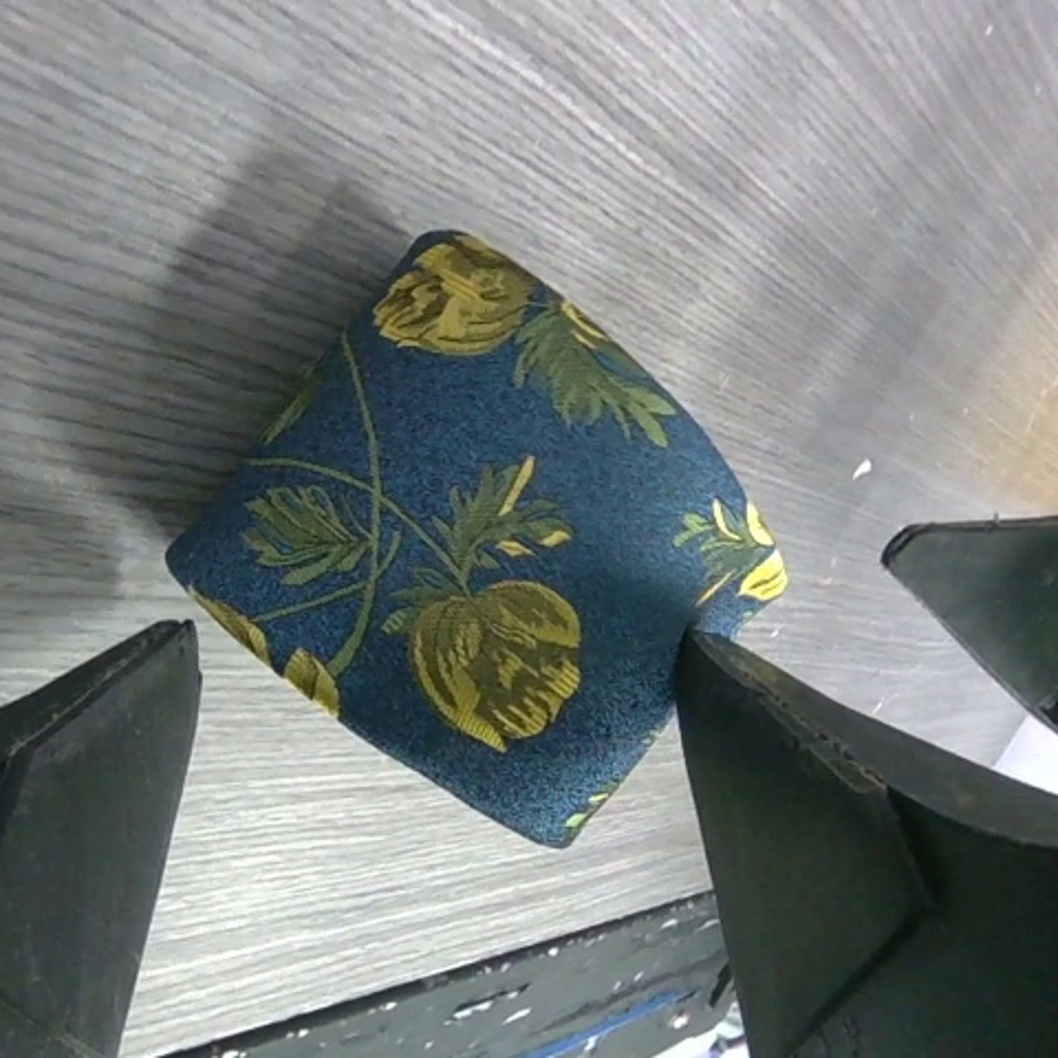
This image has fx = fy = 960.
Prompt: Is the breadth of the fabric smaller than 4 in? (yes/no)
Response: yes

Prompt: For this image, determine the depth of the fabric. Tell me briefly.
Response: The fabric is at a depth of 4.9 in.

